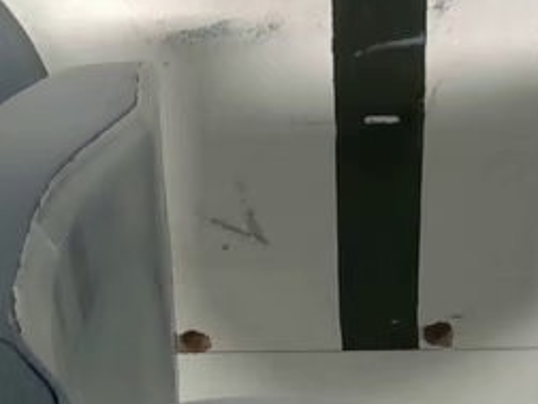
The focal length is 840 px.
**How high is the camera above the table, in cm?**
18 cm

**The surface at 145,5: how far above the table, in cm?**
0 cm

